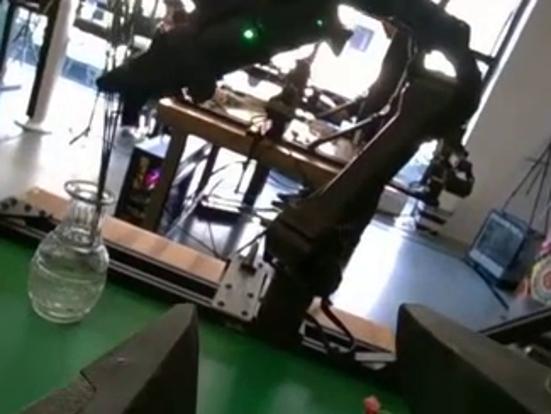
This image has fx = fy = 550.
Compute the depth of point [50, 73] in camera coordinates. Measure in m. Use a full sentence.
The camera is separated from point [50, 73] by 3.742 m.
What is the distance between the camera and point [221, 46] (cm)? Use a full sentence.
In this image, the depth of point [221, 46] is roughly 46.1 cm.
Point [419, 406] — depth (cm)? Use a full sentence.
The range from the camera to point [419, 406] is 9.3 cm.
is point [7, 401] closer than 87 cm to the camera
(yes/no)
Yes
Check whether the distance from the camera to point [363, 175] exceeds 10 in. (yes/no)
Yes
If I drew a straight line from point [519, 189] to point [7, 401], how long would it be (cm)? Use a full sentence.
Between point [519, 189] and point [7, 401], the distance is 511.9 cm.
